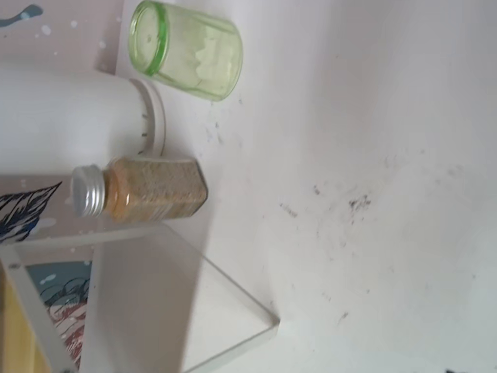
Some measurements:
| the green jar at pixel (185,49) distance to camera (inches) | 11 |
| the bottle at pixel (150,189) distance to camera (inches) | 12 |
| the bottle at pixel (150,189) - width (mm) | 57 |
